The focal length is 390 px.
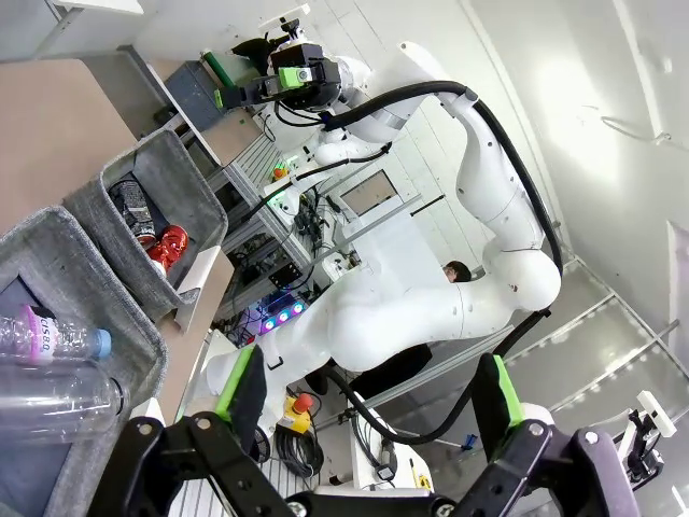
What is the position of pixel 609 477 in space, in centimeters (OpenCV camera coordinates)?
(6.9, 5.3, 7.1)

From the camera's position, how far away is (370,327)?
65.2cm

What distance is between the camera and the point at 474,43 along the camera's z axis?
1943mm

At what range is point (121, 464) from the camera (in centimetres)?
8.0

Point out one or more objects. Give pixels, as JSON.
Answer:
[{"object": "dark can", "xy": [130, 203]}, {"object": "basket", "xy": [186, 178]}, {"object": "red can", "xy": [166, 245]}]

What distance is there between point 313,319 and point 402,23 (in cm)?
203.5

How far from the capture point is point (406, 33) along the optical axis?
78.58 inches

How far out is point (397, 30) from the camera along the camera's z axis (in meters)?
1.997

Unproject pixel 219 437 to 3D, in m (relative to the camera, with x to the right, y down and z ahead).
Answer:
(-0.031, 0.046, 0.096)

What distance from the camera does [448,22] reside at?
6.325ft

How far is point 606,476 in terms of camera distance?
71mm

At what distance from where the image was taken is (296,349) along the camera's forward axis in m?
0.706

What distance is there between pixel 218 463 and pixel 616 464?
0.104 m
